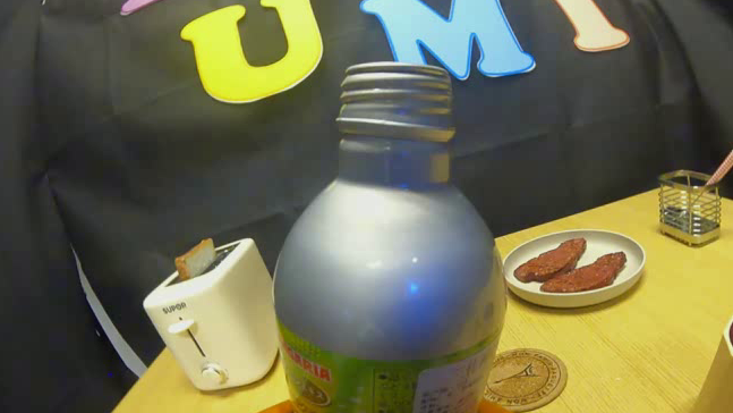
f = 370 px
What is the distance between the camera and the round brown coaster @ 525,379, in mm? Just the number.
288

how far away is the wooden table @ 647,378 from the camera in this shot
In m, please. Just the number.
0.227

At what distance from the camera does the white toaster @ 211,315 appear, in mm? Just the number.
367

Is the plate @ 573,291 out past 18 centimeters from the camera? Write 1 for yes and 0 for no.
1

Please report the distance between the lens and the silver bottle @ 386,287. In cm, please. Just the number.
7.4

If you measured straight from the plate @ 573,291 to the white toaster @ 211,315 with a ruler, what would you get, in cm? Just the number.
42.5

